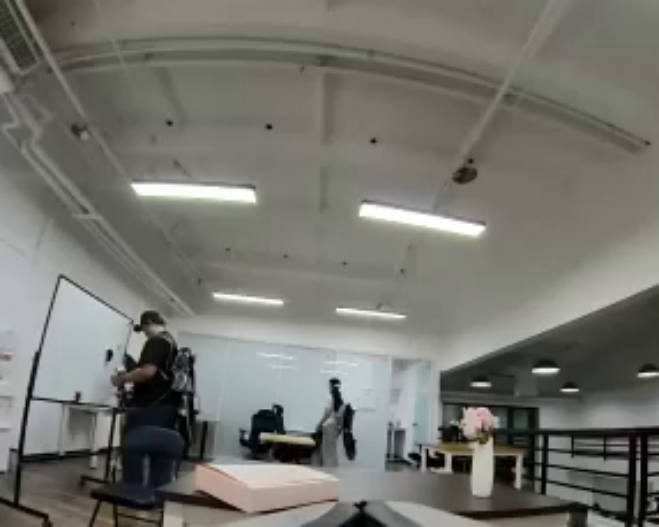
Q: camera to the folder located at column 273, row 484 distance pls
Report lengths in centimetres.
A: 72cm
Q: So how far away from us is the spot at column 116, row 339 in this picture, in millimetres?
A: 3022mm
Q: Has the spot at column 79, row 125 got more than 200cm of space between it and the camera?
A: yes
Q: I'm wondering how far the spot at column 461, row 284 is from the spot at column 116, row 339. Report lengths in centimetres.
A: 567cm
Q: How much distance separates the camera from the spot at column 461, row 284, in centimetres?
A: 636cm
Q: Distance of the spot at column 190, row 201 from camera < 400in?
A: yes
